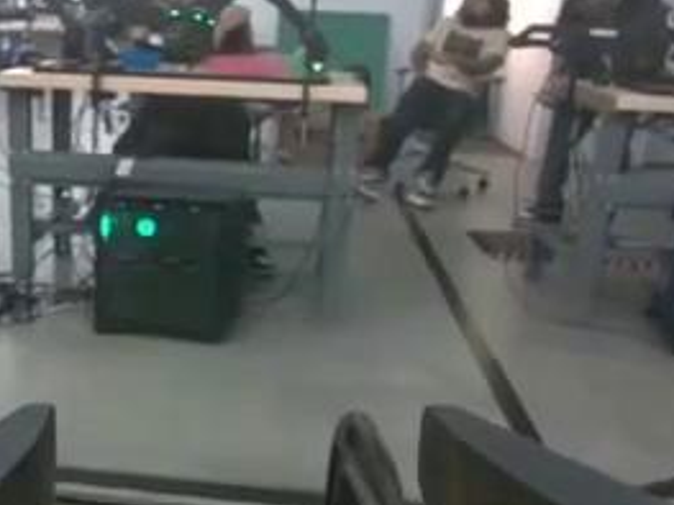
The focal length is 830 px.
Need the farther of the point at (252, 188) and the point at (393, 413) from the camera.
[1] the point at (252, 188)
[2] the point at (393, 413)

[1] the point at (252, 188)

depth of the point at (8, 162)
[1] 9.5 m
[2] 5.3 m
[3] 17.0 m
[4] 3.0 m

[4] 3.0 m

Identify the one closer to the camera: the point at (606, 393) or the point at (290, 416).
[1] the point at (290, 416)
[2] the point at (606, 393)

[1] the point at (290, 416)

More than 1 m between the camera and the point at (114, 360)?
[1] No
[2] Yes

[2] Yes

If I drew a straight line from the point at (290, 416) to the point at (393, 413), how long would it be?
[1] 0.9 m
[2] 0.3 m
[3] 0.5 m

[2] 0.3 m

